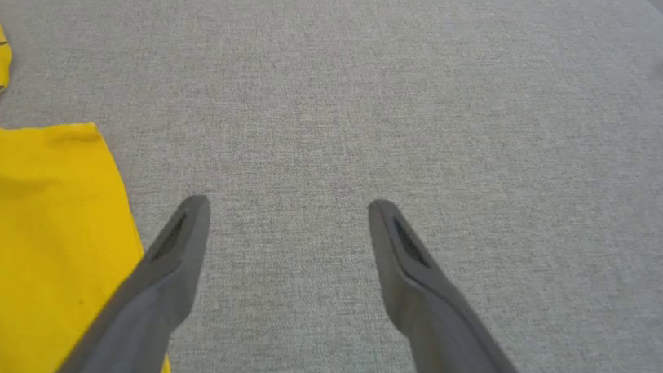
When you look at this photo, can you tell me which of the two, the spot at 649,348 or the spot at 372,25, is positioned farther away from the camera that took it?
the spot at 372,25

Depth of the spot at 184,29 from the viewer? A rough figure will do. Say it as you would aloud.
twenty-four centimetres

how far is the spot at 329,284 from the spot at 299,11 in real life
A rough figure will do. Say it as you would aloud.
nineteen centimetres

distance from camera to the spot at 580,79? A rough figure will do. Say it as you would aloud.
twenty-five centimetres

Compute the norm of the vector from the spot at 320,272 to the spot at 580,79. A rough figure will do. Say it as you would aloud.
twenty centimetres

which is deeper the spot at 329,284 or the spot at 299,11
the spot at 299,11

Could you work out the distance between the spot at 184,29 and the spot at 649,348? A rough figure will do. Say it as you would aloud.
twenty-seven centimetres

Tell me the distance from the camera to the spot at 320,272. A rough figure will do. Say it as you would aloud.
sixteen centimetres

